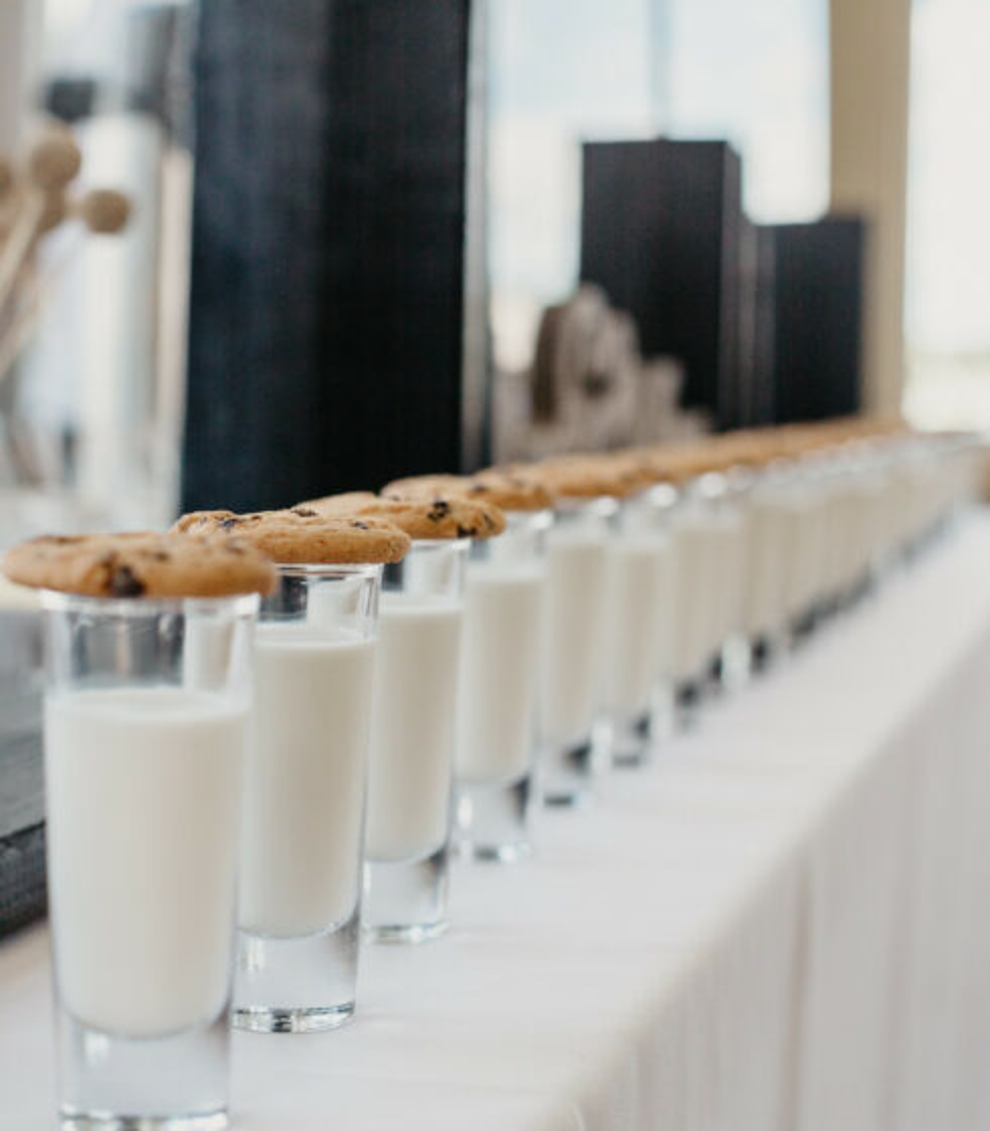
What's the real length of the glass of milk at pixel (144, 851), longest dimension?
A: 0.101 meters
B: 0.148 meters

A

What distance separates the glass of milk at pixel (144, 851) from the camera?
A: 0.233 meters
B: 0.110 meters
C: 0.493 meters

C

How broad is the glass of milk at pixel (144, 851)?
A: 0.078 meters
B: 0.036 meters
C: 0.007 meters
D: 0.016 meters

B

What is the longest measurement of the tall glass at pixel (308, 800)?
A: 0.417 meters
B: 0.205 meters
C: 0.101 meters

C

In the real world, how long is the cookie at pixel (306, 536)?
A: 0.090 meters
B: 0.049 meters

B

